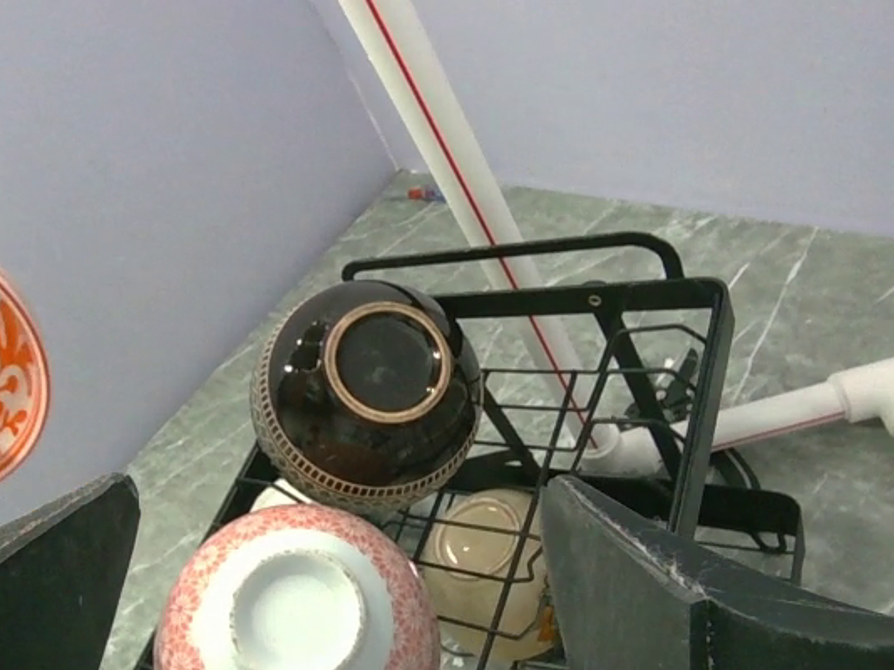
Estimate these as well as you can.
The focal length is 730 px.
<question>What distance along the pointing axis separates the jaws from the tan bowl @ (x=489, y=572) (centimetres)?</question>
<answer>Still 12 cm.</answer>
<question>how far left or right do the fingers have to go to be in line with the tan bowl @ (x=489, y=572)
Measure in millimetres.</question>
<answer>80 mm to the right, roughly.</answer>
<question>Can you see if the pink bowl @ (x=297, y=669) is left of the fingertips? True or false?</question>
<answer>True.</answer>
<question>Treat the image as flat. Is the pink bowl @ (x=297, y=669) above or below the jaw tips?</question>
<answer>In the image, the pink bowl @ (x=297, y=669) is below the jaw tips.</answer>
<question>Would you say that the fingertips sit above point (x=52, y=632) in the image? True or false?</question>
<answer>True.</answer>
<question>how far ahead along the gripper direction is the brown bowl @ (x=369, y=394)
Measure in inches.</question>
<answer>Around 4 in forward.</answer>
